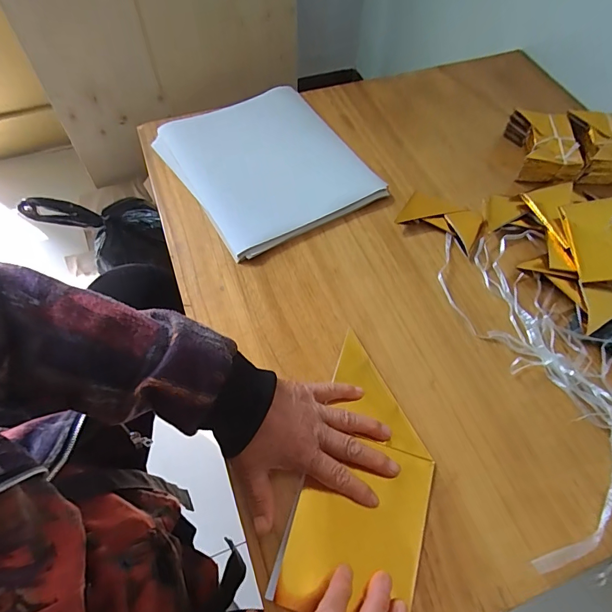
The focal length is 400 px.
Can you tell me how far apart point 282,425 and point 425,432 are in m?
0.142

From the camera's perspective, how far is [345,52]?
3.681ft

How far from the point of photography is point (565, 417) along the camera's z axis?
0.387m

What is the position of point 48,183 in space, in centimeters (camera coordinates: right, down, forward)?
(-68.2, -32.4, 106.5)

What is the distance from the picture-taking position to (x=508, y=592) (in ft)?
1.041

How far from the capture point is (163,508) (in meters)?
0.371

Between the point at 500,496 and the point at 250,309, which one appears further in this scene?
the point at 250,309

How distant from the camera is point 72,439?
359 mm

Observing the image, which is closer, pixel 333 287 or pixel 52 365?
pixel 52 365

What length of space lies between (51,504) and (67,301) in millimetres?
128

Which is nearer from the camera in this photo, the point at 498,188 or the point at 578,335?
the point at 578,335

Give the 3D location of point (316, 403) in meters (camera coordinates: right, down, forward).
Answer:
(0.010, 0.088, 0.364)

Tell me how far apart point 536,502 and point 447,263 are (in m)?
0.256

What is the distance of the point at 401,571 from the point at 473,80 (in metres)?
0.681

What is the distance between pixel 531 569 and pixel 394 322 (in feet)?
0.785

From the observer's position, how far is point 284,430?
0.327 metres

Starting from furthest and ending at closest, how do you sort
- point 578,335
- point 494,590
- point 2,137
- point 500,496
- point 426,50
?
point 426,50, point 2,137, point 578,335, point 500,496, point 494,590

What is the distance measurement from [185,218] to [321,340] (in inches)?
9.10

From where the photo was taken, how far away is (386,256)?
0.475 m

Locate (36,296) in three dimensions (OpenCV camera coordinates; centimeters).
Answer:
(-18.1, -0.6, 27.0)

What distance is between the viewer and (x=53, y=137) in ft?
3.456

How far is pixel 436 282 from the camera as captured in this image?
459mm

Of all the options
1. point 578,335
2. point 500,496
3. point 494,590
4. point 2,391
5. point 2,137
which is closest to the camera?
point 2,391
